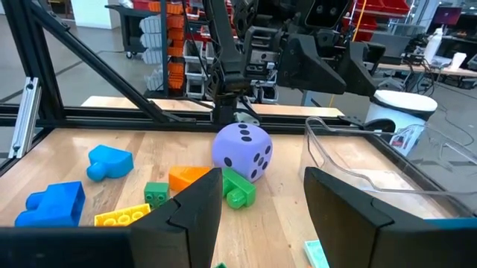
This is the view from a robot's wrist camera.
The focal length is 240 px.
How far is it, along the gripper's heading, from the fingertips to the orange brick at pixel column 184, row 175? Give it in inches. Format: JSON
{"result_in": 8.9}
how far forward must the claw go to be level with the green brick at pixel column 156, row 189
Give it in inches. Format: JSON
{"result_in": 7.5}
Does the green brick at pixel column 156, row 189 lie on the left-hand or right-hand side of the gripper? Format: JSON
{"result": "left"}
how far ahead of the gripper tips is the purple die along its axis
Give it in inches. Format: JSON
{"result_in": 10.1}
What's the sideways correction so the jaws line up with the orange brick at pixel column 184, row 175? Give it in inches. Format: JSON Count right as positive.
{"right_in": -3.8}
